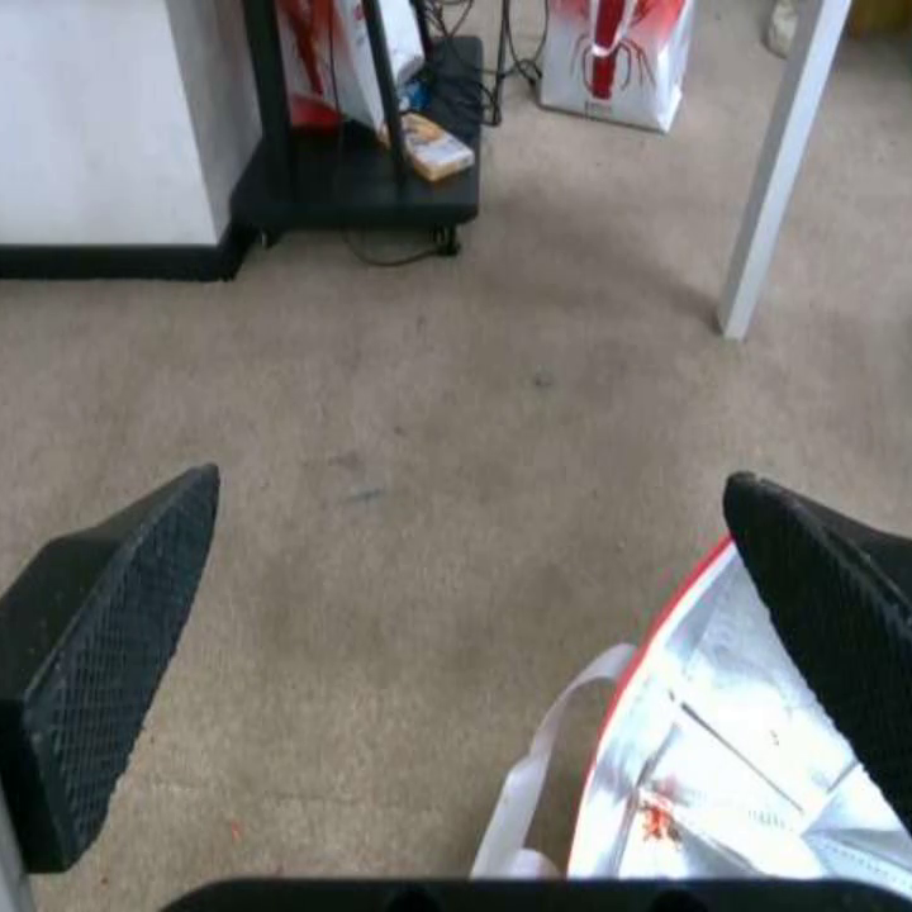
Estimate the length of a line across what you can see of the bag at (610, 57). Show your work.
Real size ≈ 29.5 cm
Edges: (545, 50), (684, 66)
Size in the image = √((684 - 545)² + (66 - 50)²) = 140 px
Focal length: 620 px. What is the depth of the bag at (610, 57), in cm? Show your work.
Distance = focal length · real size / size in the image = 620 · 29.5 / 140 = 130.6 cm
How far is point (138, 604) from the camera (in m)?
0.086
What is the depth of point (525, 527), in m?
0.704
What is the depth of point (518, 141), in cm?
130.5
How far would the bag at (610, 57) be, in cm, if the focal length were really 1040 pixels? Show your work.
Distance = focal length · real size / size in the image = 1040 · 29.5 / 140 = 219.1 cm
